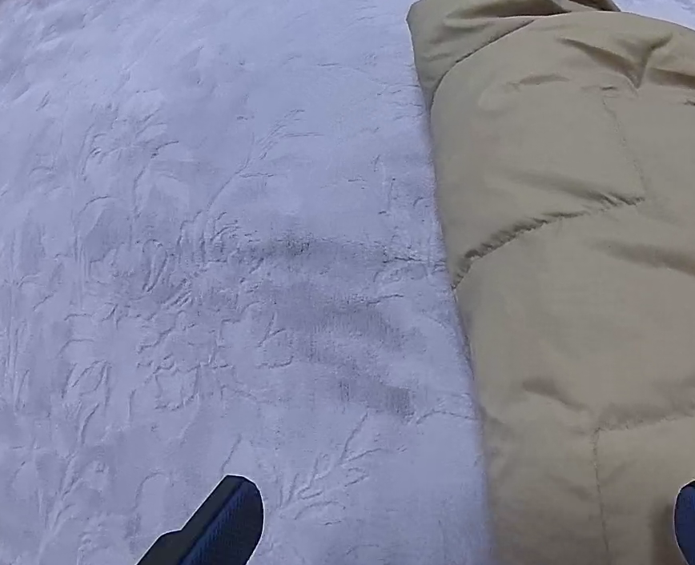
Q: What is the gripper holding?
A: Nothing that can be seen.
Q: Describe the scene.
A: A pale lavender, plush-looking fabric with an embossed floral pattern fills the left side. A tan quilted, padded item lies on the right. Dark gripper tips show at the bottom of the view.
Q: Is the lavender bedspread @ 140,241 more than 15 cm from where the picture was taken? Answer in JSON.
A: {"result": true}
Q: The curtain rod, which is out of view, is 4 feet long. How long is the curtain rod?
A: 4 feet.
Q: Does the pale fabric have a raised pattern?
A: Yes, the pale fabric has a raised floral and leafy pattern.
